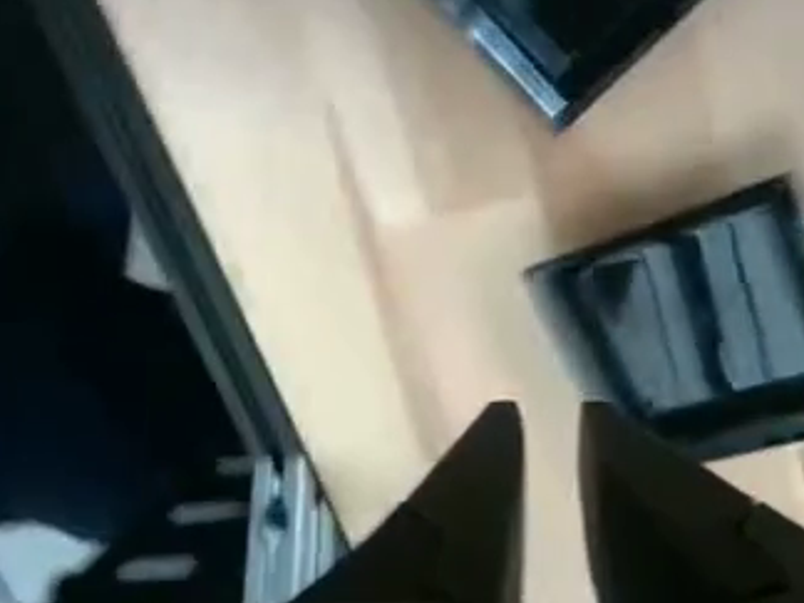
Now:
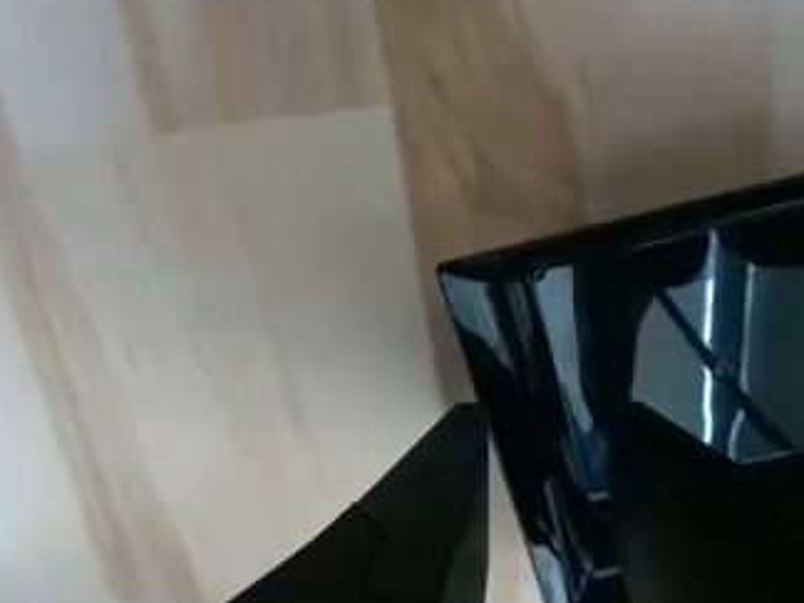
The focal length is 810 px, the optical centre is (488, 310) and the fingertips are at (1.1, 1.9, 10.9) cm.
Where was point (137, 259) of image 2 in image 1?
[428, 279]
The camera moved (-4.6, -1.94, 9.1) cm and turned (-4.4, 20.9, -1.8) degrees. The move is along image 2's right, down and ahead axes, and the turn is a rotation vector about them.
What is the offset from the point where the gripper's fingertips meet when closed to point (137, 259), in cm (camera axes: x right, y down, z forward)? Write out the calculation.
In image 1: (428, 279)
Lens distortion: small
Corrected for the turn = (428, 279) rotated by (4.4, -20.9, 1.8) degrees = (109, 202)
Parallax in y = 202 − 259 = -57 px
Pixels from centre = 202 − 310 = -108 px
Depth = (focal length × move down − pixels from centre × move ahead) ÷ parallax = (810 × (-1.94) − (-108) × 9.1) ÷ (-57) = (-1571.4 − (-982.8)) ÷ (-57) = -588.6 ÷ (-57) = 10.3 cm
Right of the camera = (x − centre x) × depth ÷ focal length = (137 − 488) × 10.3 ÷ 810 = -4.5 cm
Down from the camera = (y − centre y) × depth ÷ focal length = (259 − 310) × 10.3 ÷ 810 = -0.6 cm
Offset = (right, down, depth) − fingertips = (-4.5, -0.6, 10.3) − (1.1, 1.9, 10.9) = (-5.6, -2.5, -0.6) cm
Between the fingers? no
